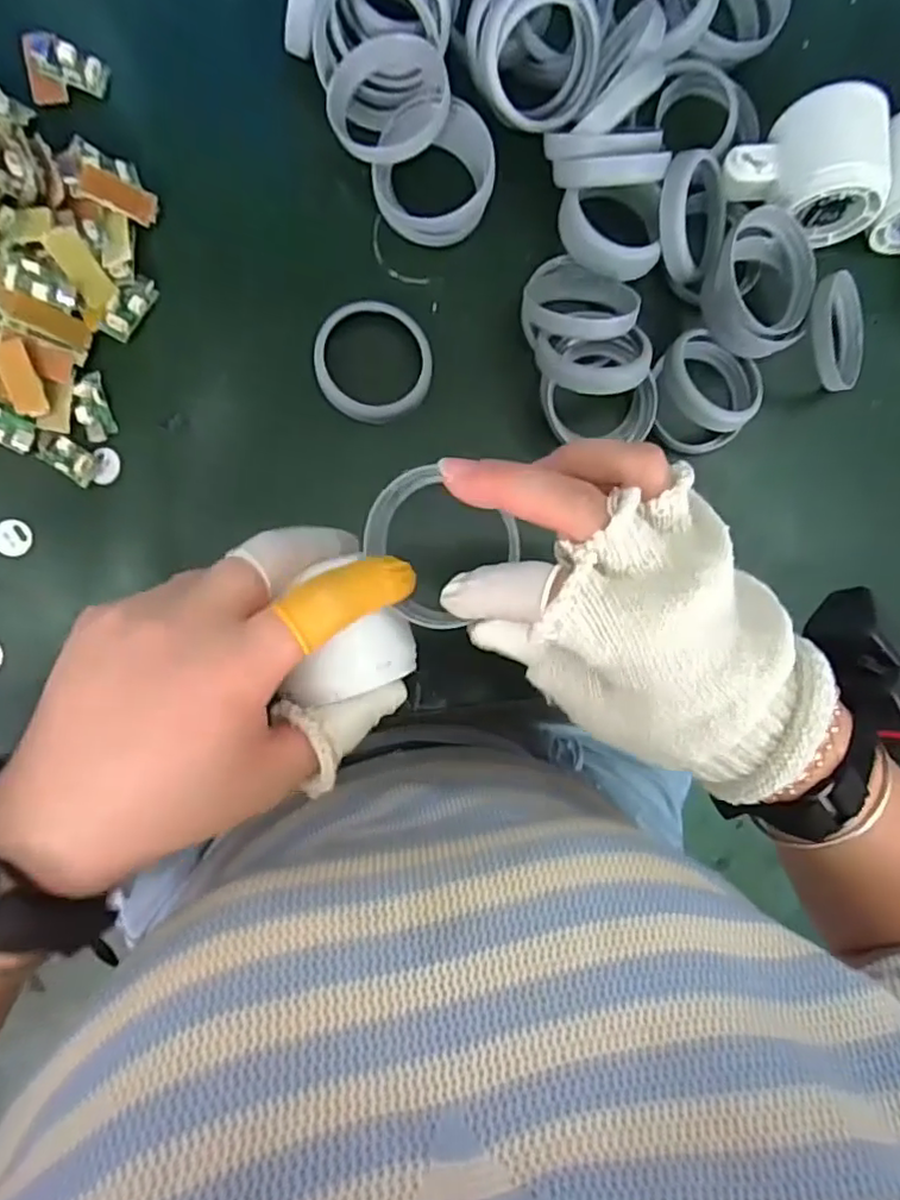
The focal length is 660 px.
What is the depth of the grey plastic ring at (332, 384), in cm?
34.1
